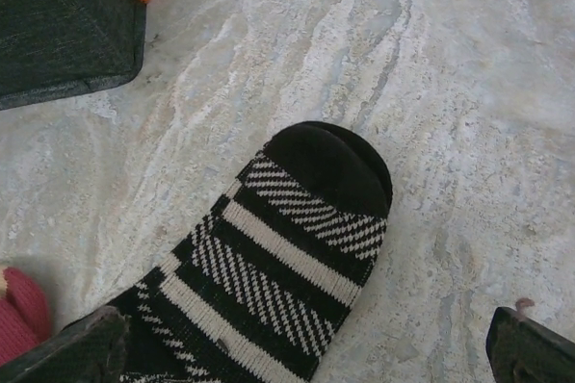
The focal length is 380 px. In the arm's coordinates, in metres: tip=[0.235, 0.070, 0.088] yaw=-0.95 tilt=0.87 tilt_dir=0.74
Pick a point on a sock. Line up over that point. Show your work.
Sock: pixel (241, 311)
Spot straight below the gripper: (328, 340)
Gap right in the picture ≈ -0.040 m
Gap up in the picture ≈ 0.013 m
Picture right, in the arm's axes = (cos(yaw), sin(yaw)) = (cos(-0.95), sin(-0.95)) = (0.582, -0.813)
Picture up, in the arm's axes = (-sin(yaw), cos(yaw)) = (0.813, 0.582)
Move = gap right × picture right + gap up × picture up = -0.040 × (0.582, -0.813) + 0.013 × (0.813, 0.582) = (-0.013, 0.040) m
New position = tip + move = (0.235, 0.070) + (-0.013, 0.040) = (0.222, 0.110) m
Distance to move = √((-0.013)² + 0.040²) = 0.042 m
Lined up before the move (within 0.02 m)? 0.042 ≥ 0.02, so no
